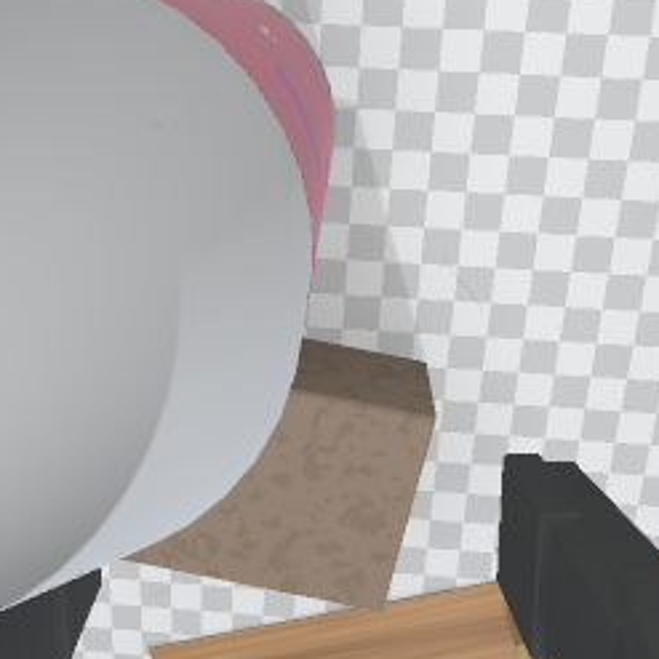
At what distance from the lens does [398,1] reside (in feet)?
0.649

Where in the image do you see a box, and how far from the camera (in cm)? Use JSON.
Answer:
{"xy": [321, 484], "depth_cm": 20.1}

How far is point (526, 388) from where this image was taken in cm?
22.9

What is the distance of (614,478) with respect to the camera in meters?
0.237

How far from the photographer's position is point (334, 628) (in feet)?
0.838
